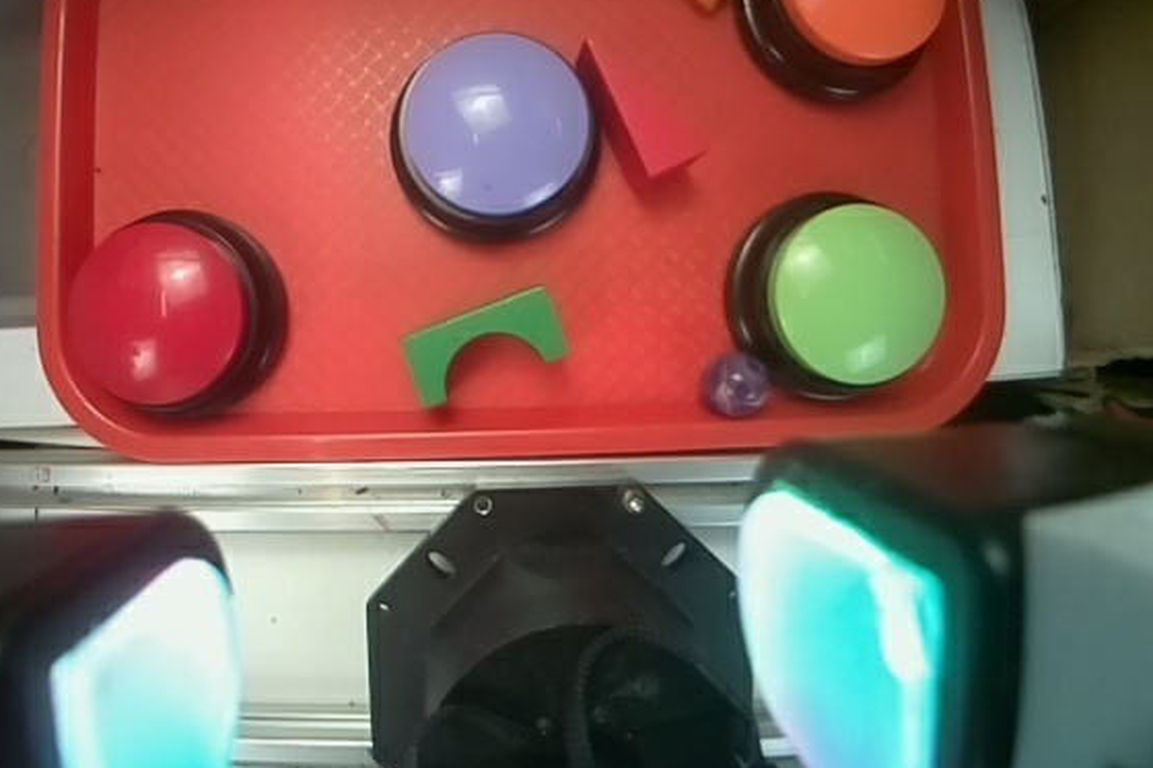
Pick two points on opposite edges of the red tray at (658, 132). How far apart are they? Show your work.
Actual size ≈ 41.2 cm
Endpoints: (44, 132), (991, 132)
Size in pixels = 991 - 44 = 947 px
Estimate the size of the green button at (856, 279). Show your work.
Actual size ≈ 7.0 cm
Endpoints: (856, 204), (856, 384)
Size in pixels = 384 - 204 = 180 px
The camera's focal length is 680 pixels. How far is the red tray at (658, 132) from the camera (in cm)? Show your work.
Distance from the camera = focal length × actual size / size in pixels = 680 × 41.2 / 947 = 29.6 cm
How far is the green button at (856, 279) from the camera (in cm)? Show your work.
Distance from the camera = focal length × actual size / size in pixels = 680 × 7.0 / 180 = 26.4 cm
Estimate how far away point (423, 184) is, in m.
0.264
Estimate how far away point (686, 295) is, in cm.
29.1
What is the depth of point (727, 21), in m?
0.299
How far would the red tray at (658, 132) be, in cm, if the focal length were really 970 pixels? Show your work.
Distance from the camera = focal length × actual size / size in pixels = 970 × 41.2 / 947 = 42.2 cm
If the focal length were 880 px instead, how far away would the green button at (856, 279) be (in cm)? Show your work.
Distance from the camera = focal length × actual size / size in pixels = 880 × 7.0 / 180 = 34.2 cm
